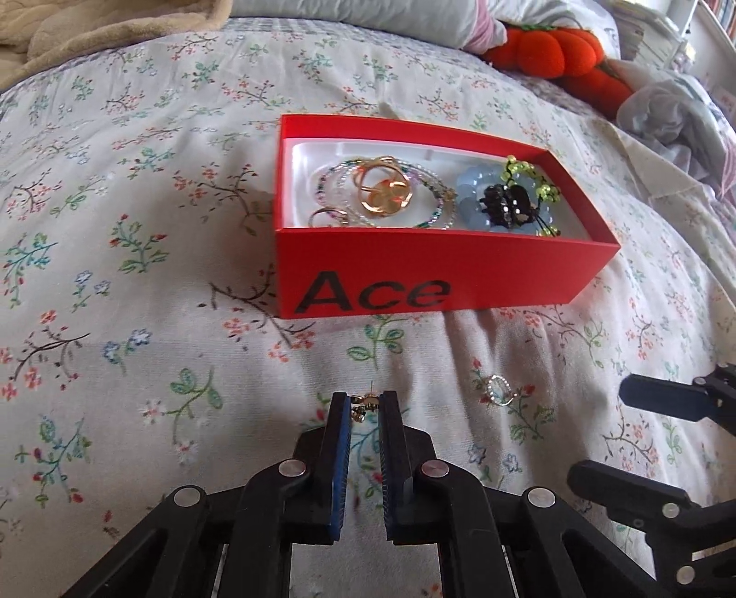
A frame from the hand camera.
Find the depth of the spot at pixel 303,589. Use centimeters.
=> 8.7 centimeters.
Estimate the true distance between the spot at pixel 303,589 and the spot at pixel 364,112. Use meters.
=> 0.388 meters.
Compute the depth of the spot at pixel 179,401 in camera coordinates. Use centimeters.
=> 11.6 centimeters.
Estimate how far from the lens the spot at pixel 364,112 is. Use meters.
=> 0.321 meters.
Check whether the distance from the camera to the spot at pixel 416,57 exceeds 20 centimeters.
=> Yes.
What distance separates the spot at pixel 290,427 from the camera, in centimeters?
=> 12.5 centimeters.
